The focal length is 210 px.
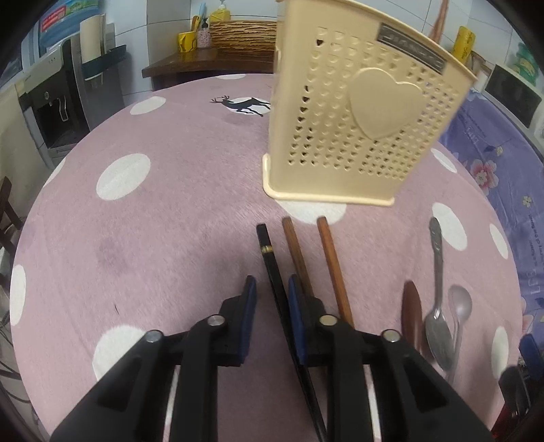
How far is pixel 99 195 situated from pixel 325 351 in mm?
225

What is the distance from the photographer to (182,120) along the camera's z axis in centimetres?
23.4

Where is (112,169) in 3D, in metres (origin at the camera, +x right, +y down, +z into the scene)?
(-0.177, -0.066, 0.174)

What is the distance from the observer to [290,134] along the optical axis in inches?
4.78

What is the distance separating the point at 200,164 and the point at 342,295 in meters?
0.168

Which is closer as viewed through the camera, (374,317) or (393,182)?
(374,317)

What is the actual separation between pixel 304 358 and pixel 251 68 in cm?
70.4

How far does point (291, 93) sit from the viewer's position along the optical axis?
0.317ft

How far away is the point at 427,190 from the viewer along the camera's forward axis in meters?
0.214

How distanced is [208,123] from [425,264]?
288mm

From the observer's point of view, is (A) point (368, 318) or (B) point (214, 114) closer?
(A) point (368, 318)

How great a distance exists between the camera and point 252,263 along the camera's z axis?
0.451ft

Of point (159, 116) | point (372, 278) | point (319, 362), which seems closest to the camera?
point (319, 362)

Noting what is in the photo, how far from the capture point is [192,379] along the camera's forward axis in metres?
0.045

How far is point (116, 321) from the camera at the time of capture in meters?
0.100

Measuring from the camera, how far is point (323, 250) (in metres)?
0.150

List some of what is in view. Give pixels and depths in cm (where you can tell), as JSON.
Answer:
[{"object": "cream perforated utensil holder", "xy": [360, 119], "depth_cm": 10.8}, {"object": "pink dotted tablecloth", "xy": [153, 238], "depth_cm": 13.8}, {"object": "black chopstick", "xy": [272, 265], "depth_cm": 13.4}, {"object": "water dispenser", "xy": [61, 105]}]

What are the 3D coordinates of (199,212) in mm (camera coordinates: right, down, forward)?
(-57, -13, 156)
